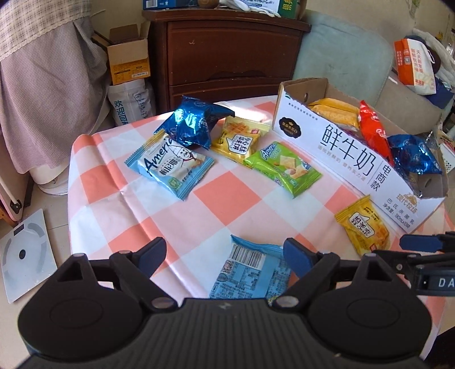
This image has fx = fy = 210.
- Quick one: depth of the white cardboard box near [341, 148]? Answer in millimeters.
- 251 mm.
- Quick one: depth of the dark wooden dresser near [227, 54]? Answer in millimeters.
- 508 mm.
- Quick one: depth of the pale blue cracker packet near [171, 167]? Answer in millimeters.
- 241 mm.
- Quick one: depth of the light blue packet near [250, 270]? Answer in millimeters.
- 168 mm.
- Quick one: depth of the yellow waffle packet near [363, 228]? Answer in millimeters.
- 205 mm.
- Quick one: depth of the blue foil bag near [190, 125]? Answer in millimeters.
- 255 mm.
